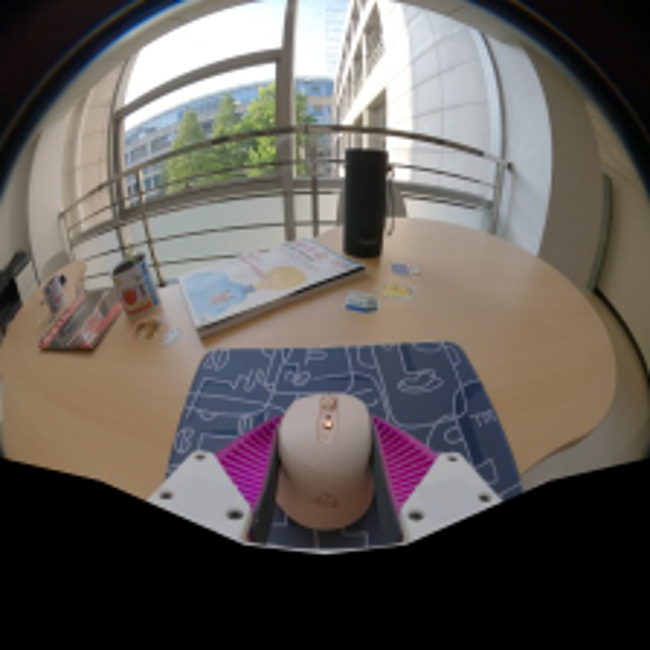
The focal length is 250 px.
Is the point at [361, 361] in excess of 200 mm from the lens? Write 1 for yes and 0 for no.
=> 1
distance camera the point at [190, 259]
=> About 1728 mm.
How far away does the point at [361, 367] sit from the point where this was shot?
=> About 258 mm.
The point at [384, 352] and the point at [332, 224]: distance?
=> About 1475 mm.
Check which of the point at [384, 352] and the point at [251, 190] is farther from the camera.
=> The point at [251, 190].
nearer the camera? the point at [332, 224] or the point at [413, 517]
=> The point at [413, 517].
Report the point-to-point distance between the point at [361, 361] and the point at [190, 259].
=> About 1901 mm.
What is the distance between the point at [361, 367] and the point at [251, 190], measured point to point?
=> About 1634 mm.
